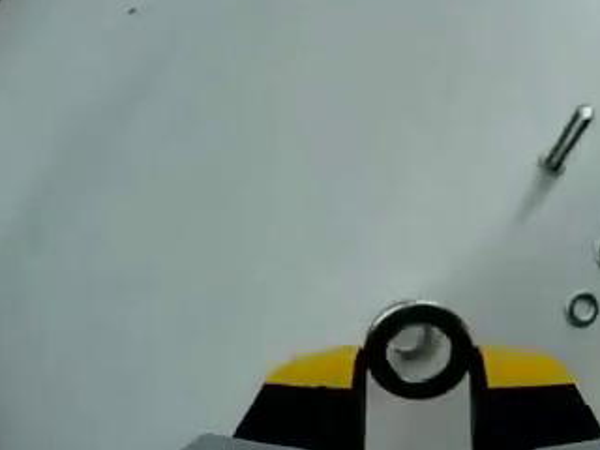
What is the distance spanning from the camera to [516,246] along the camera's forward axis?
0.621 feet

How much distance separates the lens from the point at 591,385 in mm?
156

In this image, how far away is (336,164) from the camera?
234 millimetres

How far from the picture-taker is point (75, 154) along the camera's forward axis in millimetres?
315

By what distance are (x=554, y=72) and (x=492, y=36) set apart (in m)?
0.051

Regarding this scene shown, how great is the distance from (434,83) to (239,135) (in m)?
0.133

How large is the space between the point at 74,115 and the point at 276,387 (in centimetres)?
35.4

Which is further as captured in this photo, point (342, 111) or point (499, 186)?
point (342, 111)

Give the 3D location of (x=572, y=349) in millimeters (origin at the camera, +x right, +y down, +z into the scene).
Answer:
(136, 71, 165)

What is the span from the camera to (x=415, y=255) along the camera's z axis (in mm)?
206

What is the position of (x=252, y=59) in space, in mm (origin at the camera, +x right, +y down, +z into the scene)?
(-41, -121, 280)

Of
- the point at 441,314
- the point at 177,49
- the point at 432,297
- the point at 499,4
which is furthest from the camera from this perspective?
the point at 177,49

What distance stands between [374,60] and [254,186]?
11.5cm

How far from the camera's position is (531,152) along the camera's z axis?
199mm

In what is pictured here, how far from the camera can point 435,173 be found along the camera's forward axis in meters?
0.214

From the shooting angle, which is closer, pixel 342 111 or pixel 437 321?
pixel 437 321

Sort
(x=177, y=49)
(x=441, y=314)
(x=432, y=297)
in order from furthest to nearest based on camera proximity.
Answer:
(x=177, y=49)
(x=432, y=297)
(x=441, y=314)

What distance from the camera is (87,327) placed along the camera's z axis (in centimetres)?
26.1

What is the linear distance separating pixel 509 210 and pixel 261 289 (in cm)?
14.6

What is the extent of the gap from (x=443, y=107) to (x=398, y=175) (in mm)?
53

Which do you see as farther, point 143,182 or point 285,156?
point 143,182

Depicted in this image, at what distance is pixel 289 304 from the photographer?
220 mm

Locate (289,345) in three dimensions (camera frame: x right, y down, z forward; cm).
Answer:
(-0.8, 6.6, 21.4)
